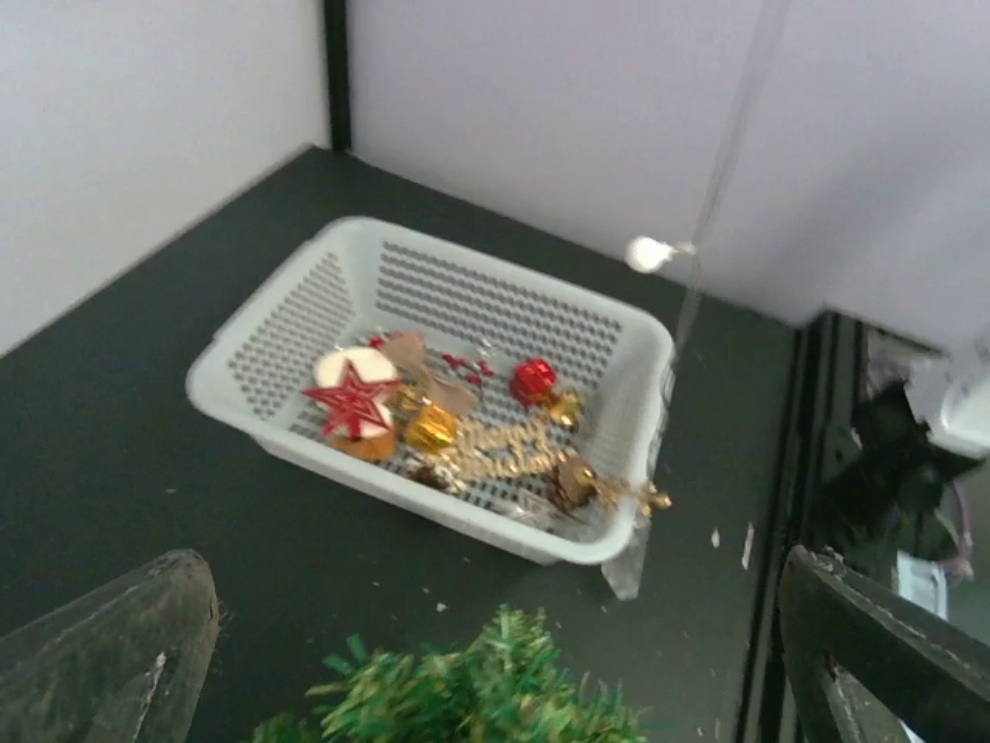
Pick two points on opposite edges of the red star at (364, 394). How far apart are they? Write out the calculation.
Real span: about 6.6 cm
Opposite edges: (331, 411), (395, 379)
Span in the image = sqrt((395 - 331)^2 + (411 - 379)^2) = 72 px
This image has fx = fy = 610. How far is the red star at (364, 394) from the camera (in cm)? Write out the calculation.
Depth = focal length * real span / span in the image = 610 * 6.6 / 72 = 55.9 cm
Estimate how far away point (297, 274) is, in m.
0.547
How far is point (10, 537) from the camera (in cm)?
45.9
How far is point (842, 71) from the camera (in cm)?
62.0
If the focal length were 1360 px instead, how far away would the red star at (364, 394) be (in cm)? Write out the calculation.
Depth = focal length * real span / span in the image = 1360 * 6.6 / 72 = 124.7 cm
